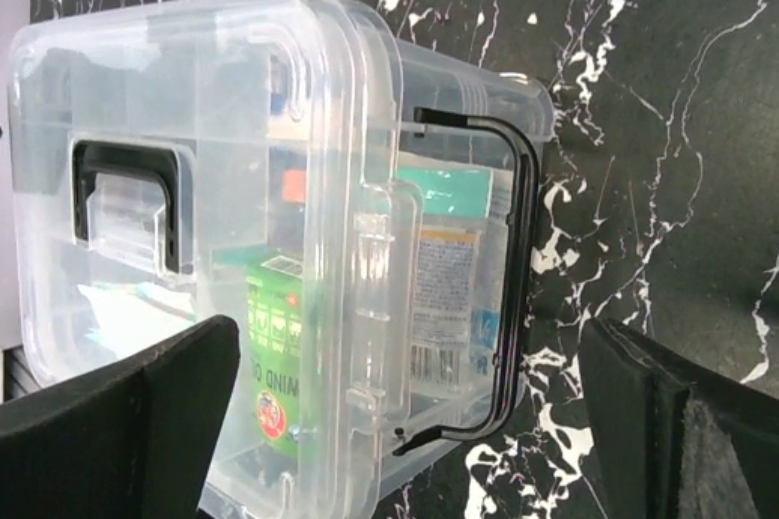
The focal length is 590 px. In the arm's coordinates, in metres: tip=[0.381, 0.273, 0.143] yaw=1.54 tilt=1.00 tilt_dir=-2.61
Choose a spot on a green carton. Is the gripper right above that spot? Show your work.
Green carton: pixel (274, 346)
Where the gripper would land: (520, 299)
Error right in the picture ≈ -0.050 m
Error up in the picture ≈ -0.013 m
Picture right, in the arm's axes = (cos(yaw), sin(yaw)) = (cos(1.54), sin(1.54)) = (0.031, 1.000)
Picture up, in the arm's axes = (-sin(yaw), cos(yaw)) = (-1.000, 0.031)
Move = error right × picture right + error up × picture up = -0.050 × (0.031, 1.000) + (-0.013) × (-1.000, 0.031) = (0.011, -0.050) m
Target = tip + move = (0.381, 0.273) + (0.011, -0.050) = (0.392, 0.223) m
Distance to move = √(0.011² + (-0.050)²) = 0.051 m
Lined up (within 0.02 m)? 0.051 ≥ 0.02, so no
